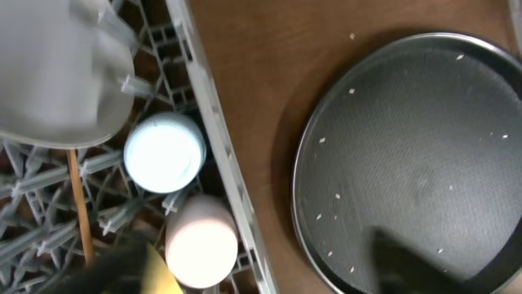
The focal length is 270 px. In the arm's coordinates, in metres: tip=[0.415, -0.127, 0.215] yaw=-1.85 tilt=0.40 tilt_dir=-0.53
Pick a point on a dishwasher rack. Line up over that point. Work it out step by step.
Dishwasher rack: pixel (41, 244)
Going straight down, the gripper lands at: (241, 166)
Gap right in the picture ≈ -0.211 m
Gap up in the picture ≈ -0.085 m
Picture right, in the arm's axes = (cos(yaw), sin(yaw)) = (cos(-1.85), sin(-1.85)) = (-0.276, -0.961)
Picture up, in the arm's axes = (-sin(yaw), cos(yaw)) = (0.961, -0.276)
Move = gap right × picture right + gap up × picture up = -0.211 × (-0.276, -0.961) + (-0.085) × (0.961, -0.276) = (-0.023, 0.226) m
Goal = tip + move = (0.415, -0.127) + (-0.023, 0.226) = (0.392, 0.099) m
Distance to move = √((-0.023)² + 0.226²) = 0.227 m
Lined up already (within 0.02 m)? 0.227 ≥ 0.02, so no
